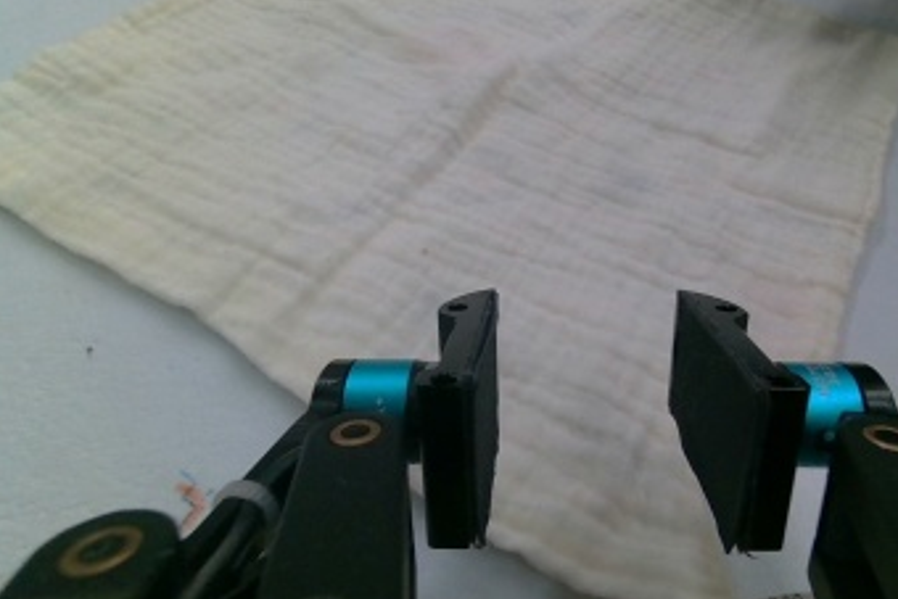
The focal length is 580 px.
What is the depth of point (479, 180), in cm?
19.9
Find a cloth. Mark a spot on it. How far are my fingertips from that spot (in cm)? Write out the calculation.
Where the fingertips would meet: pixel (580, 349), depth ≈ 11.4 cm
Cloth: pixel (326, 159), depth ≈ 19.8 cm
Ahead = object depth − fingertip depth = 19.8 − 11.4 = 8.4 cm
Right of the fingertips ≈ -8.1 cm
Down from the fingertips ≈ -6.0 cm
Total distance = √(ahead² + right² + down²) = √(8.4² + (-8.1)² + (-6.0)²) = 13.1 cm
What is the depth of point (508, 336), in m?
0.161
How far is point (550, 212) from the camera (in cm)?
19.2
